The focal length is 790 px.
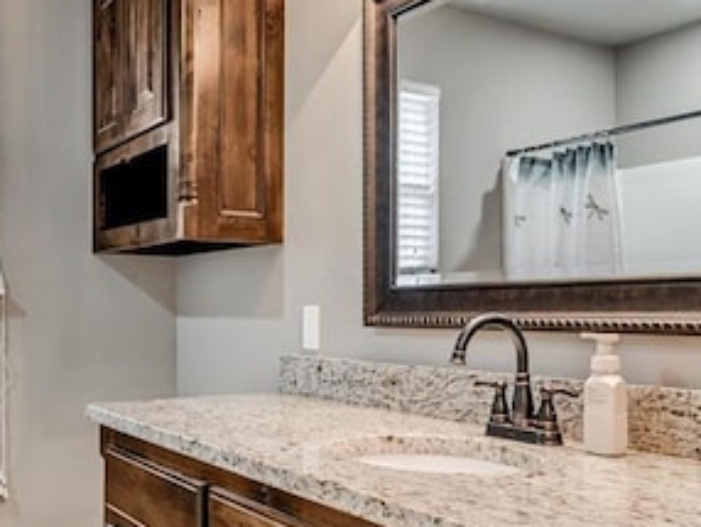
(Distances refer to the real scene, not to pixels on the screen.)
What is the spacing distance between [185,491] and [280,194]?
1.05m

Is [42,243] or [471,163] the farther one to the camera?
[42,243]

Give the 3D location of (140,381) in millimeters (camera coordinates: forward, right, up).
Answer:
(2690, -744, -418)

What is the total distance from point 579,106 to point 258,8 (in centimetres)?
105

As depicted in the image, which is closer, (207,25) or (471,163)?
(471,163)

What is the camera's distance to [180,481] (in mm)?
1414

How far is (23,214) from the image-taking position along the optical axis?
8.14 feet

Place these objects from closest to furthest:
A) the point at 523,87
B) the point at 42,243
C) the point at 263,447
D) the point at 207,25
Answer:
1. the point at 263,447
2. the point at 523,87
3. the point at 207,25
4. the point at 42,243

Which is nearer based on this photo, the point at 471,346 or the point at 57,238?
the point at 471,346

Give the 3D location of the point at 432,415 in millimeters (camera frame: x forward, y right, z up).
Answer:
(1704, 170, -330)

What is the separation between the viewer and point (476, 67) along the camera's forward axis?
1.75 m

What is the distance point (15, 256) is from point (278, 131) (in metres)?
0.97

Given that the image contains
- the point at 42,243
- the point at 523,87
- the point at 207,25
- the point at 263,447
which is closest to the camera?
the point at 263,447

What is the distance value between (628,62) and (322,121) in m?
0.87

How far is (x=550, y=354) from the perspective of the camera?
5.04ft

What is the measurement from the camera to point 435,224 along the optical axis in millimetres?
1812

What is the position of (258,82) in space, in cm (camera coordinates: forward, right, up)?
(221, -26, 50)

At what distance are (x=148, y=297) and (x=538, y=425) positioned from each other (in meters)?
1.70

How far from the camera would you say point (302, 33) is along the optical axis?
86.6 inches

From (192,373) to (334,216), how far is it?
932 mm

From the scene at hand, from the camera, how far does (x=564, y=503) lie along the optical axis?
3.12 ft

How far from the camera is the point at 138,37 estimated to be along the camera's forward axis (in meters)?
2.30

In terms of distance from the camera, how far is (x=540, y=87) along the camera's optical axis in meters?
1.62
